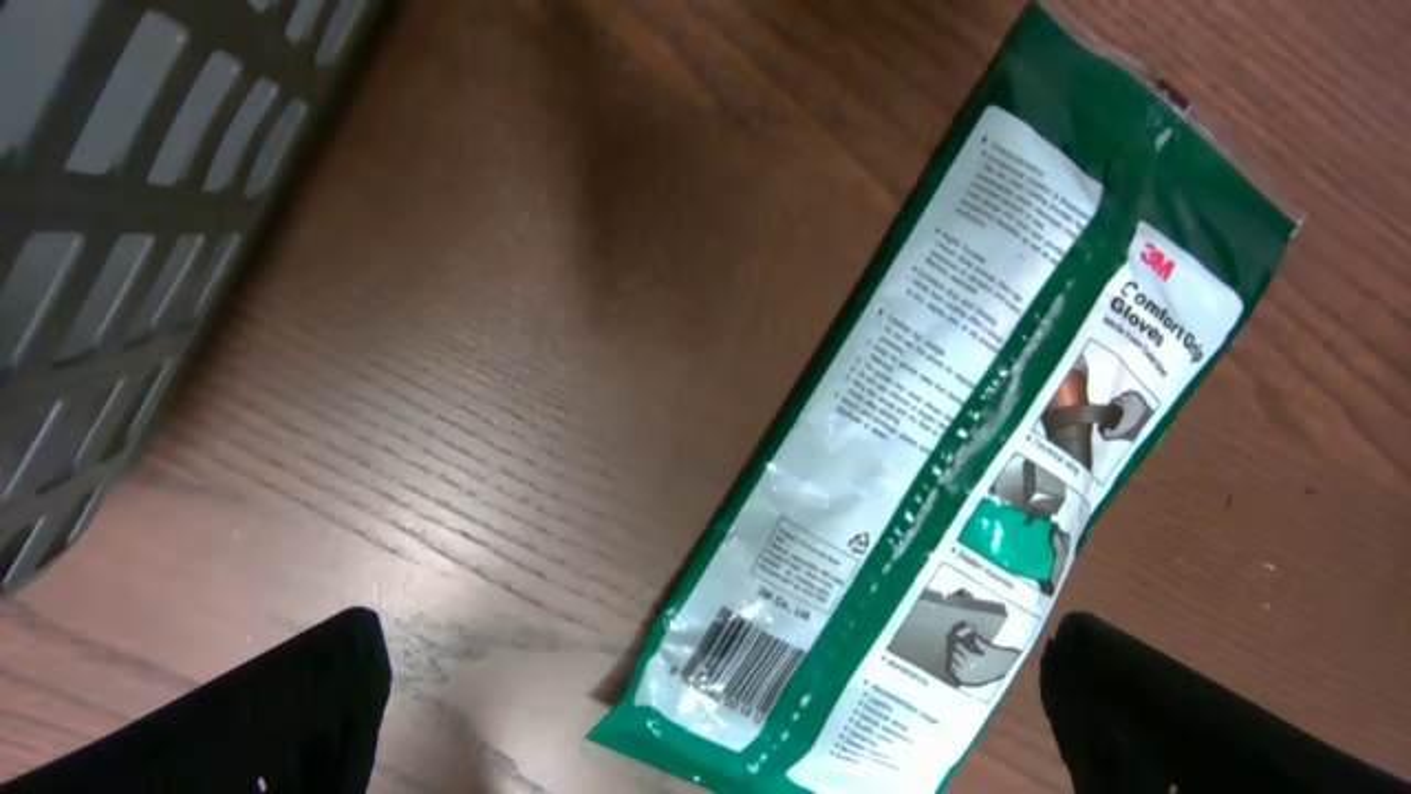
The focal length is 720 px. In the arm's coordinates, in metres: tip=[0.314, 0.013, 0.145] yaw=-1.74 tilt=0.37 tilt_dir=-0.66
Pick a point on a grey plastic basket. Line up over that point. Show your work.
Grey plastic basket: pixel (168, 95)
Going straight down, the gripper lands at: (627, 436)
Error right in the picture ≈ -0.081 m
Error up in the picture ≈ 0.078 m
Picture right, in the arm's axes = (cos(yaw), sin(yaw)) = (cos(-1.74), sin(-1.74)) = (-0.168, -0.986)
Picture up, in the arm's axes = (-sin(yaw), cos(yaw)) = (0.986, -0.168)
Move = error right × picture right + error up × picture up = -0.081 × (-0.168, -0.986) + 0.078 × (0.986, -0.168) = (0.091, 0.067) m
Goal = tip + move = (0.314, 0.013) + (0.091, 0.067) = (0.405, 0.080) m
Distance to move = √(0.091² + 0.067²) = 0.113 m
Lined up before the move (within 0.02 m)? 0.113 ≥ 0.02, so no
